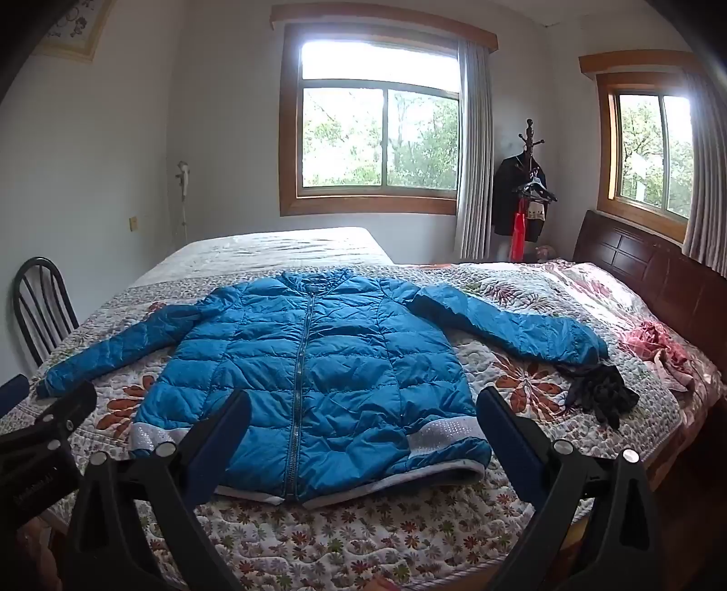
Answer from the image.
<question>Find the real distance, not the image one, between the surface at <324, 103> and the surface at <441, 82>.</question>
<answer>41.4in</answer>
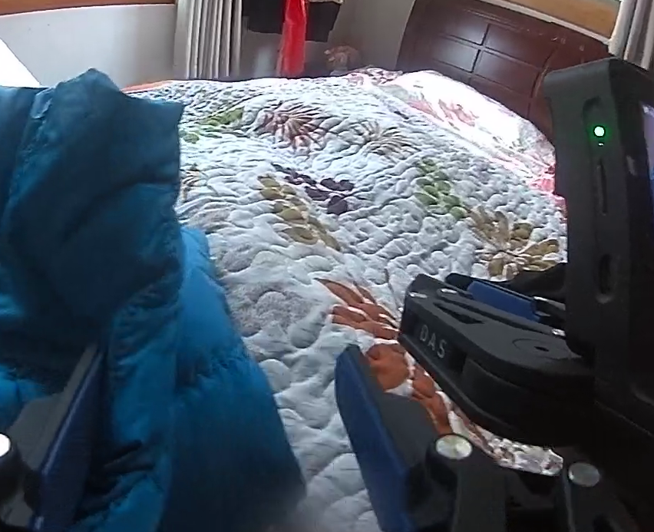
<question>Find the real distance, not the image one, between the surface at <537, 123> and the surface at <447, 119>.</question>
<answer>19.3in</answer>
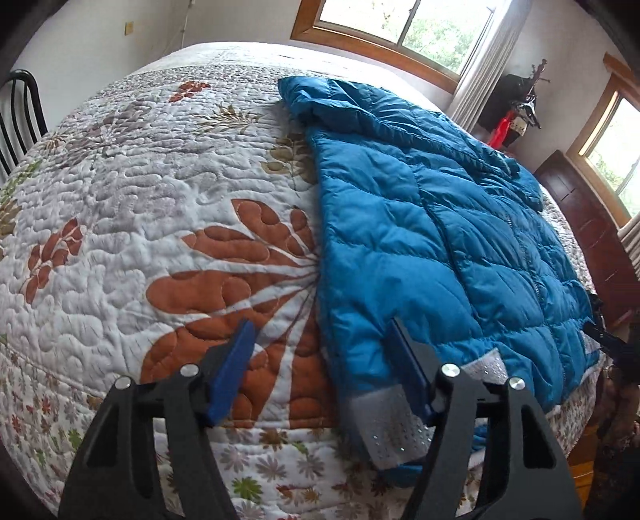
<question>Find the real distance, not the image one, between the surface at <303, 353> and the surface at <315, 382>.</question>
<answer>0.6in</answer>
